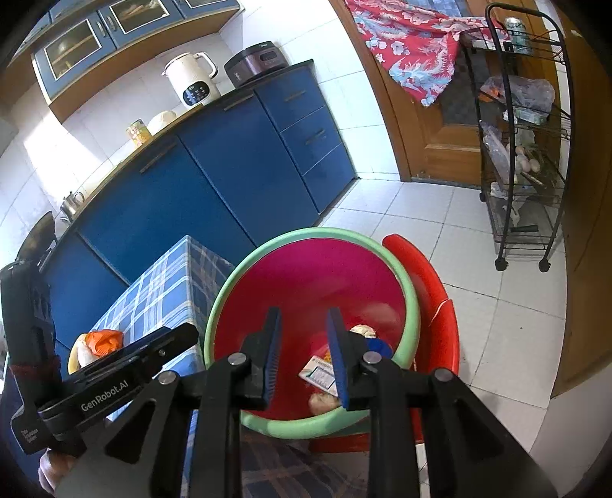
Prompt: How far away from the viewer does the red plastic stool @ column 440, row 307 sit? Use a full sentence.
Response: Looking through the camera, the red plastic stool @ column 440, row 307 is about 20.8 cm away.

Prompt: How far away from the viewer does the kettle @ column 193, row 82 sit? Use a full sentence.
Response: Looking through the camera, the kettle @ column 193, row 82 is about 69.2 cm away.

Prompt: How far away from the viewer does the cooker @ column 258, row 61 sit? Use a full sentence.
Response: Looking through the camera, the cooker @ column 258, row 61 is about 86.0 cm away.

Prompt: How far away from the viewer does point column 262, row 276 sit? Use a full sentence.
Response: Looking through the camera, point column 262, row 276 is about 32.8 cm away.

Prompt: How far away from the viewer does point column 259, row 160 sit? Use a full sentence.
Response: Looking through the camera, point column 259, row 160 is about 89.7 cm away.

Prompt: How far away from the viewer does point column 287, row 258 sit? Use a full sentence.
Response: Looking through the camera, point column 287, row 258 is about 32.9 cm away.

